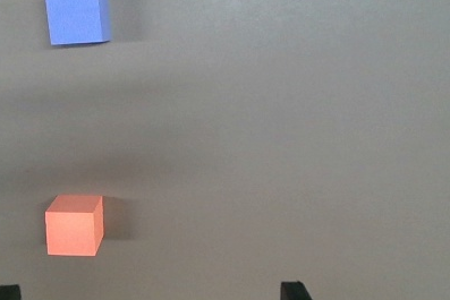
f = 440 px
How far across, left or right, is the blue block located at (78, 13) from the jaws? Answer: left by 100 millimetres
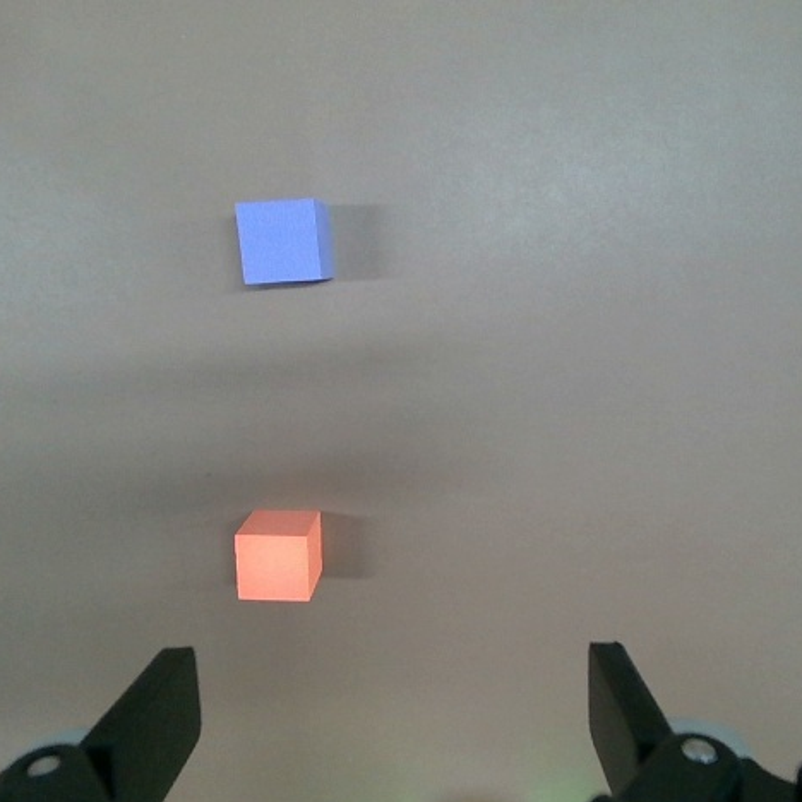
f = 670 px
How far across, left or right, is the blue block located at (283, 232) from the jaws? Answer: left by 101 millimetres
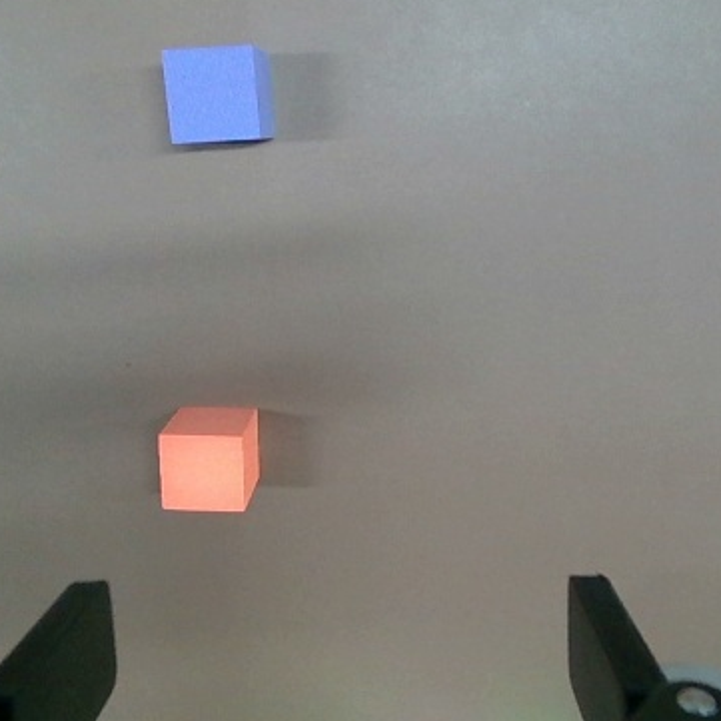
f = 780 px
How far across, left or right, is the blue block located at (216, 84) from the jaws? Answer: left by 100 millimetres
